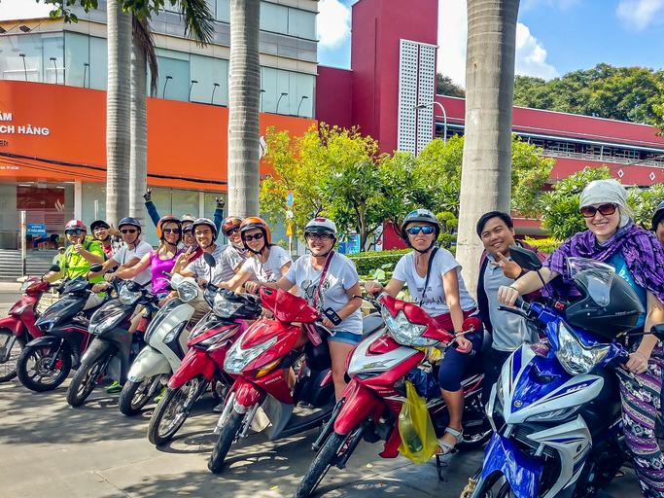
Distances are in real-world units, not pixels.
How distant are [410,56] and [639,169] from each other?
72.4 ft

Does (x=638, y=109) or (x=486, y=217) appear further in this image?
(x=638, y=109)

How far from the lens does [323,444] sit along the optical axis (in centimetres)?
376

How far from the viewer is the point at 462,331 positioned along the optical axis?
3886 mm

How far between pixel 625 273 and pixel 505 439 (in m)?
1.12

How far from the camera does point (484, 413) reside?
4.31 m

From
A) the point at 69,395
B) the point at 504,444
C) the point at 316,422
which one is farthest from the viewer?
the point at 69,395

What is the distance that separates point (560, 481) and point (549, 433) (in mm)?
291

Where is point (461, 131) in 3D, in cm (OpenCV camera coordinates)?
(871, -788, 3865)

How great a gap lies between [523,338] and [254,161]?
5.16m

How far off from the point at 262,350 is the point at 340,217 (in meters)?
8.90

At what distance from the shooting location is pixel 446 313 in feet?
13.9

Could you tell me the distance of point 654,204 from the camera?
1296cm

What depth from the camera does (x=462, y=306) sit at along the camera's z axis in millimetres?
4228

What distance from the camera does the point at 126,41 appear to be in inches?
451

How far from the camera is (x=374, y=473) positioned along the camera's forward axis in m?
4.28

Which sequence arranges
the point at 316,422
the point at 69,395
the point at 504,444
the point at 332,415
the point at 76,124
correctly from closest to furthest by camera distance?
the point at 504,444 < the point at 332,415 < the point at 316,422 < the point at 69,395 < the point at 76,124

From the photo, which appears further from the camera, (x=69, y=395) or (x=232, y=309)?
(x=69, y=395)

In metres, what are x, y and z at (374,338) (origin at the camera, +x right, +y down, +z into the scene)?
(0.29, 0.60, 3.84)

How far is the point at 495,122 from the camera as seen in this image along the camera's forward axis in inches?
219

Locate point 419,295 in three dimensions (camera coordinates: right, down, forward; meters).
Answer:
(0.66, 0.35, 4.30)

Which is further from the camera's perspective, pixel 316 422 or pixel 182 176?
pixel 182 176

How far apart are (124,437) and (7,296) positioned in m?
14.0
